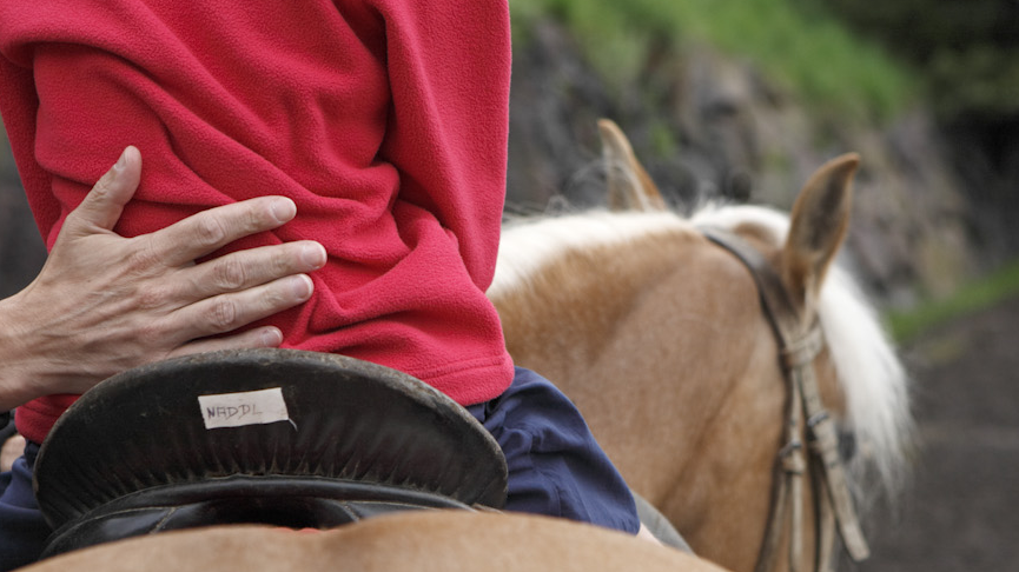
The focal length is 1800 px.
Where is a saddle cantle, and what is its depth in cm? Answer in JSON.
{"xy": [259, 447], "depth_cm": 104.6}
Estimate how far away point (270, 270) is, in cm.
107.9
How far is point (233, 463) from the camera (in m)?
1.053
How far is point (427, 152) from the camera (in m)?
1.130
